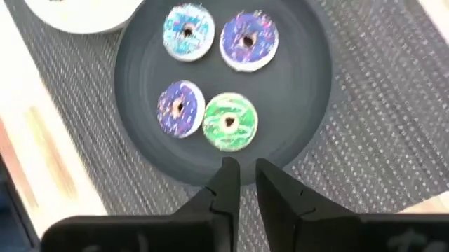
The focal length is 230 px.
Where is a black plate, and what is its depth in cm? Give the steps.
Pixel: (285, 89)
Endpoints: (115, 92), (330, 92)
Size in pixels = 330 - 115 = 215 px
Physical size ~ 19.1 cm
Depth = focal length * physical size / size in pixels = 230 * 19.1 / 215 = 20.4 cm
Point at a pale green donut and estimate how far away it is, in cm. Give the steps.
Pixel: (229, 136)
Endpoints: (226, 150), (234, 93)
Size in pixels = sqrt((234 - 226)**2 + (150 - 93)**2) = 58 px
Physical size ~ 5.0 cm
Depth = focal length * physical size / size in pixels = 230 * 5.0 / 58 = 19.8 cm
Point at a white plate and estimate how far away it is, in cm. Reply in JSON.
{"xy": [80, 17], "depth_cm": 23.4}
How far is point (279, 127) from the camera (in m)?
0.201
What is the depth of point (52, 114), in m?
0.265
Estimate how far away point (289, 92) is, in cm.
19.9
